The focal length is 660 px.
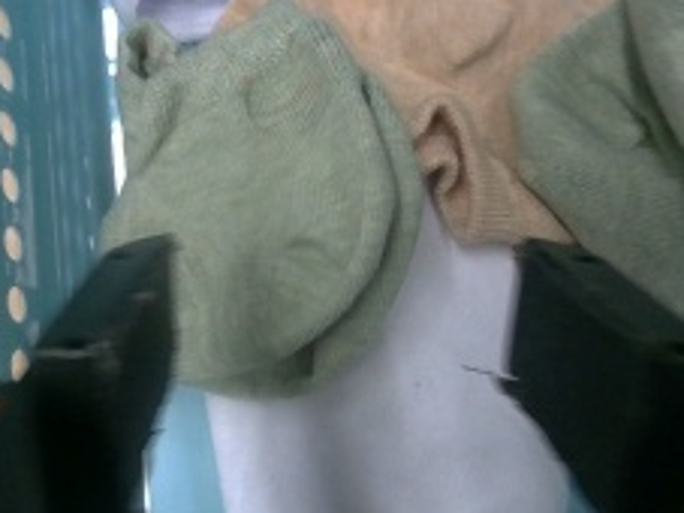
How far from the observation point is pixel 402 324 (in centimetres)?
15.1

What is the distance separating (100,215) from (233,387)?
0.230ft

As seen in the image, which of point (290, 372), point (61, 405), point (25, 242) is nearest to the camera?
point (61, 405)

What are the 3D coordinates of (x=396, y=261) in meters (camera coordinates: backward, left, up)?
(-0.128, -0.010, -0.001)

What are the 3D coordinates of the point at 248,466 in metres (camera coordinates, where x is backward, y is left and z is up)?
(-0.141, 0.021, -0.046)

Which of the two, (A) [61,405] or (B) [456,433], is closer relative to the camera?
(A) [61,405]

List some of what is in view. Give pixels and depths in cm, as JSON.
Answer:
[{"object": "tan sock", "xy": [462, 37], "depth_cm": 16.1}, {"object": "green sock", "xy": [275, 212], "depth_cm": 13.2}, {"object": "white sock", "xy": [381, 472], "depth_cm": 14.4}]

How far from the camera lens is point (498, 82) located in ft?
0.542

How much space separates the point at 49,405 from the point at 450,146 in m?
0.112

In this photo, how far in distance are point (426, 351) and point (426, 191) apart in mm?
38

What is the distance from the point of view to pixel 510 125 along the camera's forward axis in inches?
6.43

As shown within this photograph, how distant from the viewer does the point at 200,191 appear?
5.44 inches

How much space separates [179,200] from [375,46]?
6.8cm

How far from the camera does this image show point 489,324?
157 mm

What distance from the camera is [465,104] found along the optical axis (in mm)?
161

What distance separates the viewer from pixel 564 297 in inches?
3.49

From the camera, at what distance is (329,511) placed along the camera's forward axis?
0.462 ft

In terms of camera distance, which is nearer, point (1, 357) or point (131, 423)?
point (131, 423)
